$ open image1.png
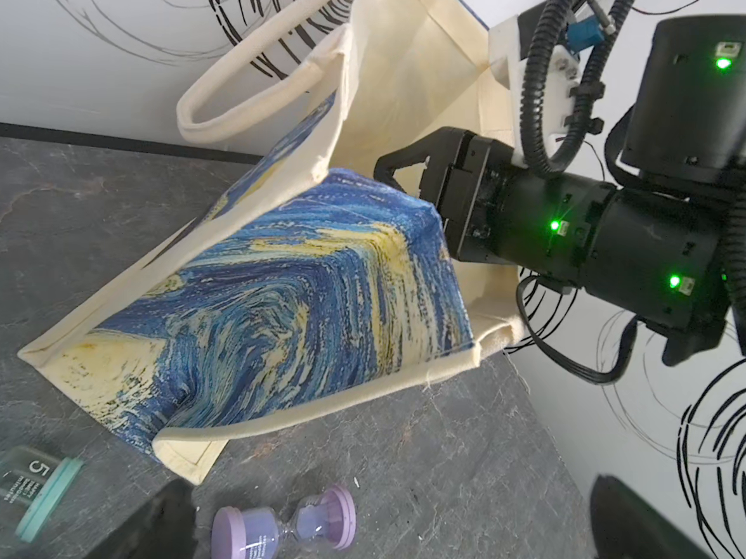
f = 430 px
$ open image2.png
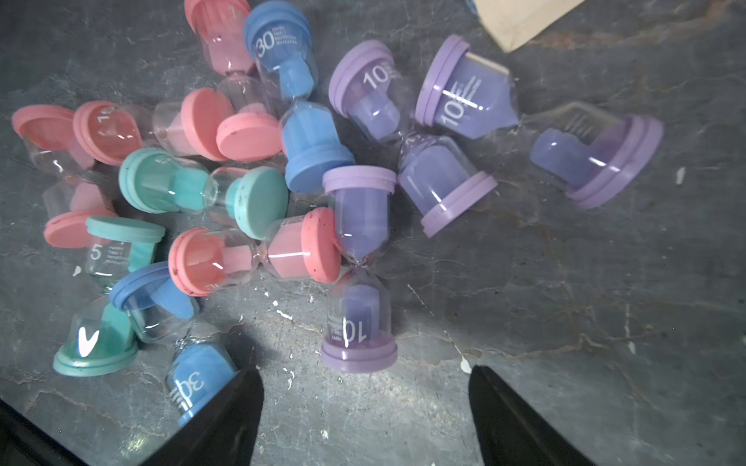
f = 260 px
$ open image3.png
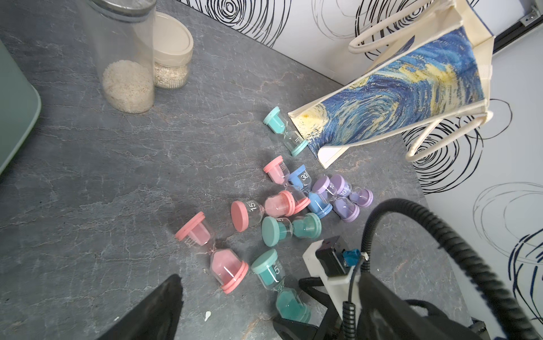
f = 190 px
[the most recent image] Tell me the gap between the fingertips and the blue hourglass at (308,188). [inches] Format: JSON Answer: {"value_in": 12.3}
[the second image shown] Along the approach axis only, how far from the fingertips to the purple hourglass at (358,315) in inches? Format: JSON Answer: {"value_in": 1.7}
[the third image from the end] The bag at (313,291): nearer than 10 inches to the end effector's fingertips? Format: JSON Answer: {"value": true}
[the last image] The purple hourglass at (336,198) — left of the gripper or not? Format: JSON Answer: {"value": false}
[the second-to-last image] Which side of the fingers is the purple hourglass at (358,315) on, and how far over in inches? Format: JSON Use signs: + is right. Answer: {"right_in": -0.2}
